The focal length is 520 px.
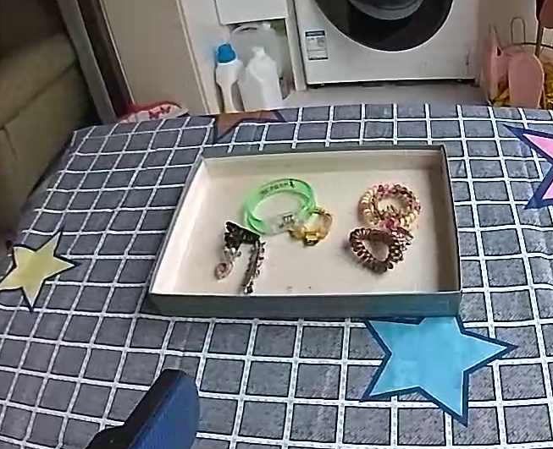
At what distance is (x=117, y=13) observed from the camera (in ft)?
4.308

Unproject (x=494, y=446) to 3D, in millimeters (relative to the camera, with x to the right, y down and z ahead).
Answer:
(161, 172, 348)

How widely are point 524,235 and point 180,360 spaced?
0.359 m

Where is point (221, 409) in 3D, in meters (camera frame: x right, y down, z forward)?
(-0.051, 0.156, 0.423)

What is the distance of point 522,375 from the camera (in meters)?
0.383

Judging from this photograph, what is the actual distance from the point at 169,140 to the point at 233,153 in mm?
148

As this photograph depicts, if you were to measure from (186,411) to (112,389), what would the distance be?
0.385 metres

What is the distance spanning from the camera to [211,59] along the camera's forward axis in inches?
62.56

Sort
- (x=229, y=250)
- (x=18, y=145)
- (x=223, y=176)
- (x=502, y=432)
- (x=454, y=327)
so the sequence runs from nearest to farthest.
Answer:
(x=502, y=432), (x=454, y=327), (x=229, y=250), (x=223, y=176), (x=18, y=145)

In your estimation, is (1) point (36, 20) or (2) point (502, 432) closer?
(2) point (502, 432)

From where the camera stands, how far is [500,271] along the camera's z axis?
0.463m

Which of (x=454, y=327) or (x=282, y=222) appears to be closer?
(x=454, y=327)

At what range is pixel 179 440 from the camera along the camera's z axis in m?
0.109

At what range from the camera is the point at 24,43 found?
54.93 inches

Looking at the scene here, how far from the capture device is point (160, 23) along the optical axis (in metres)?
1.341

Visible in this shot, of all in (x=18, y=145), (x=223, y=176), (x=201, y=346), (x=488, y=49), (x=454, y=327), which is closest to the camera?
(x=454, y=327)

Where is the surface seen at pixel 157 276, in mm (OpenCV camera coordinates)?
(-118, 50, 501)

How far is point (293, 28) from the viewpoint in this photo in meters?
1.636

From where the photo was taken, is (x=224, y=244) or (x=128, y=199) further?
(x=128, y=199)

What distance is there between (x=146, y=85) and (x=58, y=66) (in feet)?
0.942

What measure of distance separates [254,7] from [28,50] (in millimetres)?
735

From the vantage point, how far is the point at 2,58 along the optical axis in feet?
4.427

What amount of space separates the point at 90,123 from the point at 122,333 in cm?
137.2
